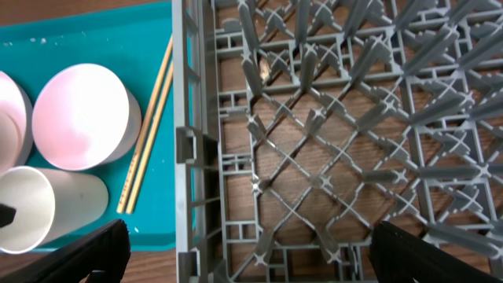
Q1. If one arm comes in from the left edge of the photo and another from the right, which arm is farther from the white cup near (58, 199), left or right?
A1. right

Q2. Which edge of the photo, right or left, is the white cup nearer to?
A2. left

